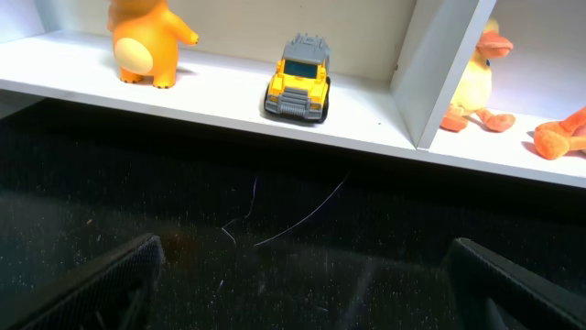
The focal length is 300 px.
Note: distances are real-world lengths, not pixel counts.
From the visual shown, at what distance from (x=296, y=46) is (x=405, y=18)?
0.663ft

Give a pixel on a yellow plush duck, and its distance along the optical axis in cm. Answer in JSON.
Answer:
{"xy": [476, 82], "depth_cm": 33.0}

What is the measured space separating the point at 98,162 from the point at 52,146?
0.077 meters

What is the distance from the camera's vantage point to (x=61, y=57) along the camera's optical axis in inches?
14.75

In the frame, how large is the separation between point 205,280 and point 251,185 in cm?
13.7

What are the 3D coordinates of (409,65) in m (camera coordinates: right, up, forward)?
(0.148, 0.121, 0.356)

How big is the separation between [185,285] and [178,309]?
21mm

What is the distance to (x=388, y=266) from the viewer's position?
0.945 ft

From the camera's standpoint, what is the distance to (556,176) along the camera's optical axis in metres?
0.278

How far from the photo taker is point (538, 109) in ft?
1.316

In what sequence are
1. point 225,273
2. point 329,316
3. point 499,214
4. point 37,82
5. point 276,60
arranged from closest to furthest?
point 329,316, point 225,273, point 37,82, point 499,214, point 276,60

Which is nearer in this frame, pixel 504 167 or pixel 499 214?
pixel 504 167

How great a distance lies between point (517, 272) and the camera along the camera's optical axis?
7.1cm

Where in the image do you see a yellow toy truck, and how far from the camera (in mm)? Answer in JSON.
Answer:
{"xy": [299, 77], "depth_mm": 285}

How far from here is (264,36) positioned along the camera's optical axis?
0.432m

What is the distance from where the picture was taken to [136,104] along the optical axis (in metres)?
0.302

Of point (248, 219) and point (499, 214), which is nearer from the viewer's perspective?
point (248, 219)

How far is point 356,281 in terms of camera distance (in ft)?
0.881

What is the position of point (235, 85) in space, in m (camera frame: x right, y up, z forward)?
(-0.062, 0.098, 0.365)

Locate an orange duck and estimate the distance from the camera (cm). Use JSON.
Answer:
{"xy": [146, 41], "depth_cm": 29.5}
